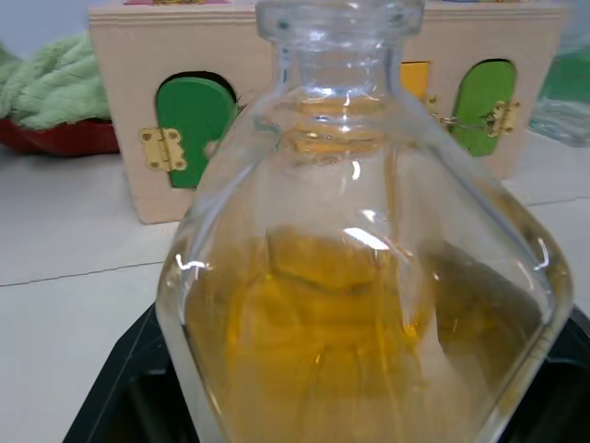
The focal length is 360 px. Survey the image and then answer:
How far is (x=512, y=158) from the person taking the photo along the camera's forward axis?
0.999ft

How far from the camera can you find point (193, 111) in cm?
21.3

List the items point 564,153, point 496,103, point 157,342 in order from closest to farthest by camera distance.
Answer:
1. point 157,342
2. point 496,103
3. point 564,153

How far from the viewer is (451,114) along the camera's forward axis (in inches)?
10.42

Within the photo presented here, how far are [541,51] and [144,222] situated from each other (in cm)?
31.0

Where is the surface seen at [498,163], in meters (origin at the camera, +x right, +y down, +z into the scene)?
(0.172, -0.048, 0.303)

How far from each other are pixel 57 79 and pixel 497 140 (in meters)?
0.357

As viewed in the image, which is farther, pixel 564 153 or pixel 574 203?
pixel 564 153

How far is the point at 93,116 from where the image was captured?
293 millimetres

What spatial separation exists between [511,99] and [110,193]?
322 millimetres

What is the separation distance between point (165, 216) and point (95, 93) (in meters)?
0.126

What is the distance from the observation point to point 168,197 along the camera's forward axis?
0.244 m

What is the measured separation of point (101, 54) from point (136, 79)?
21 millimetres

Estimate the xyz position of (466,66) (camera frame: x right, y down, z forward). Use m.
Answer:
(0.122, -0.108, 0.253)

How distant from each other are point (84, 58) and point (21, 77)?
0.056m

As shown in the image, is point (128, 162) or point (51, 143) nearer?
point (128, 162)

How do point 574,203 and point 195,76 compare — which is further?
point 574,203

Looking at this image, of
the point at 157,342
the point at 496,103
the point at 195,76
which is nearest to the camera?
the point at 157,342

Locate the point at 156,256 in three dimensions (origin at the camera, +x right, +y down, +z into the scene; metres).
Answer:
(-0.086, 0.022, 0.226)

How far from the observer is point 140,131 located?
0.719 ft

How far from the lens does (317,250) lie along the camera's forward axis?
0.105 meters

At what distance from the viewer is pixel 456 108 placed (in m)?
0.264

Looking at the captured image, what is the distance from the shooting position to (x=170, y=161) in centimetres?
23.1
